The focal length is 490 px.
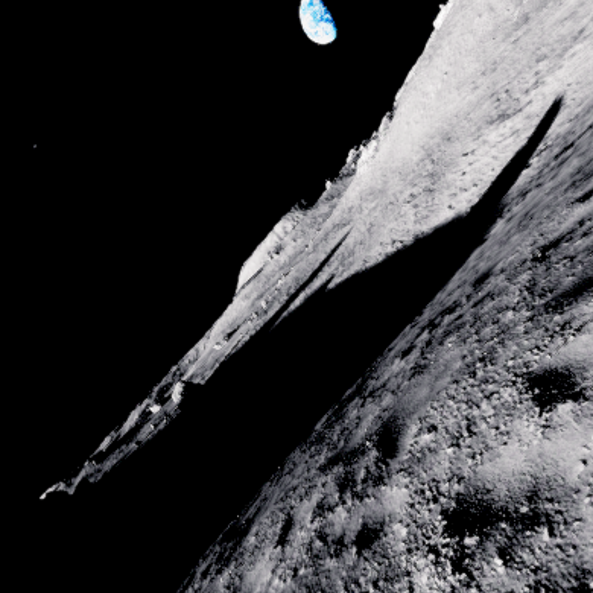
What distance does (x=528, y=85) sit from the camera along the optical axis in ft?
121

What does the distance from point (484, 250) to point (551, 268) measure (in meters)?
9.29

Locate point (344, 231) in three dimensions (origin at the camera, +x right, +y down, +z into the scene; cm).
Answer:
(818, -1016, 7920)

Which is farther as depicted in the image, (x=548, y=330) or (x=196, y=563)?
(x=196, y=563)

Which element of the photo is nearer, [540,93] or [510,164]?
[510,164]

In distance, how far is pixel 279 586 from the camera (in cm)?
465

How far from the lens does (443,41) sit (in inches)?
2902

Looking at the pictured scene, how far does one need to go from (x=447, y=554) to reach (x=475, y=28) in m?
74.2

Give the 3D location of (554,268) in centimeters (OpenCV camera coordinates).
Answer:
(275, -30, 491)

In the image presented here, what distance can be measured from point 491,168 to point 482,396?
33530 millimetres

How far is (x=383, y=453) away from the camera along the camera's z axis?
16.2ft

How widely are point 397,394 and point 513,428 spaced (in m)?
3.42

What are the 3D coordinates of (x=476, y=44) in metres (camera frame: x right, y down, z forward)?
(22.85, -31.21, 61.43)

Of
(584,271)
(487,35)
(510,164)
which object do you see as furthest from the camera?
(487,35)

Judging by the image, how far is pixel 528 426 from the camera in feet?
9.71

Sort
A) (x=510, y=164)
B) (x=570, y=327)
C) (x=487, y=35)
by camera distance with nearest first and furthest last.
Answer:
(x=570, y=327), (x=510, y=164), (x=487, y=35)

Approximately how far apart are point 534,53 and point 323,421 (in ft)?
134

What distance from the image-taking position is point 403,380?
22.6ft

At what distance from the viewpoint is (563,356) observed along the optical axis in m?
3.18

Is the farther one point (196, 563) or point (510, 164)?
point (510, 164)

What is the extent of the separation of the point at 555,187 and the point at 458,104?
5421cm

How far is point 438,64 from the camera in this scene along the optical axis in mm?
71716

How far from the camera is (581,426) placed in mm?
2502
